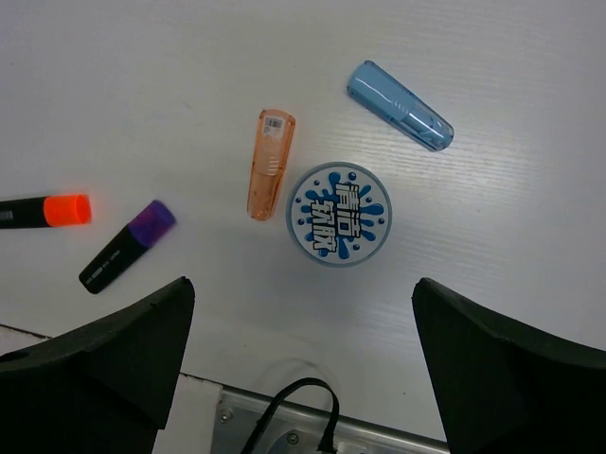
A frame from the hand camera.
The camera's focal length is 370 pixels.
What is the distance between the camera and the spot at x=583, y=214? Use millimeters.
It's roughly 262mm from the lens.
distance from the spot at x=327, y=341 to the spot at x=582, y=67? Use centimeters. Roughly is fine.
Roughly 27cm in a straight line.
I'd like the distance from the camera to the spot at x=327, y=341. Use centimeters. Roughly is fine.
Roughly 31cm from the viewpoint.
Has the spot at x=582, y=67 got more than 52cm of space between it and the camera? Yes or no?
no
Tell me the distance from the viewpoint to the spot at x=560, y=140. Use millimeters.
258mm, roughly.
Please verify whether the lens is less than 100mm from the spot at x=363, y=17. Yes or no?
no
